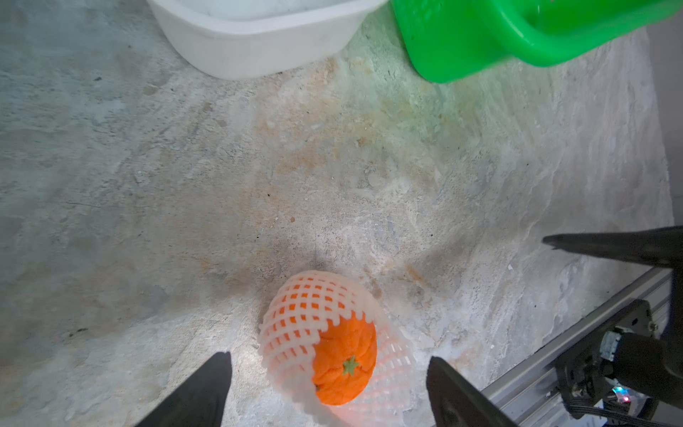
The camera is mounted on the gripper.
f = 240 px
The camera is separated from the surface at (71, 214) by 13.8 cm.
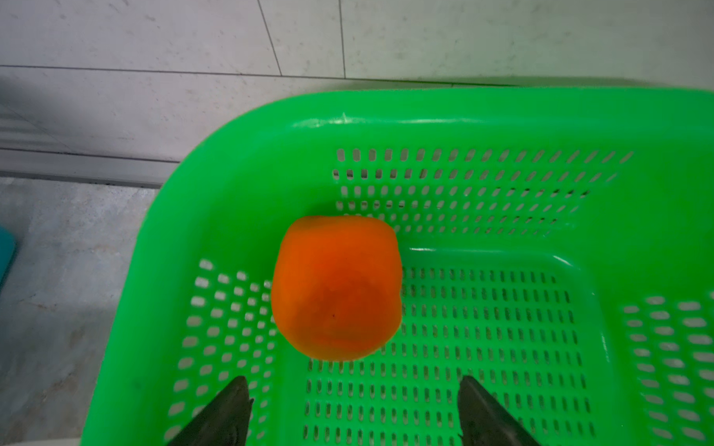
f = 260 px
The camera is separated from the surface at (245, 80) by 15.7 cm.
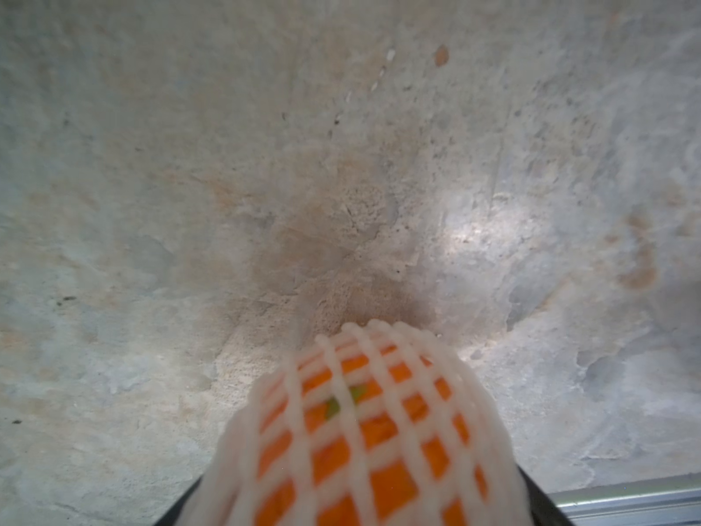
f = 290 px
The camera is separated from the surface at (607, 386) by 11.8 cm.
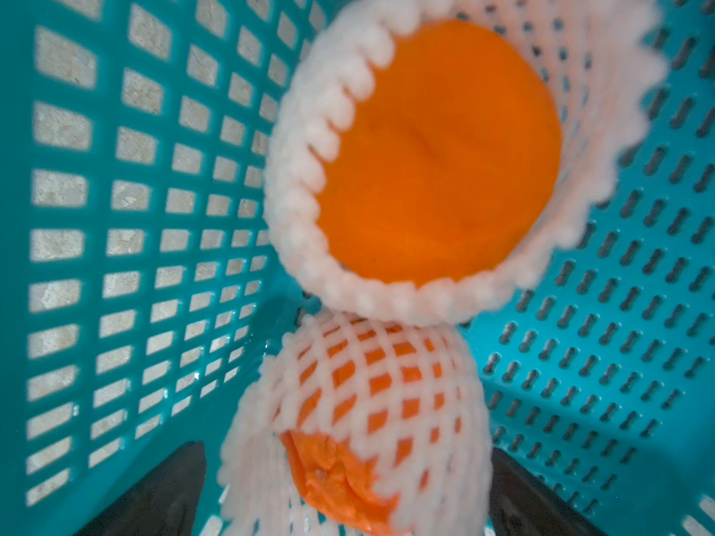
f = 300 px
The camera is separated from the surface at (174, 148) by 7.5 cm.
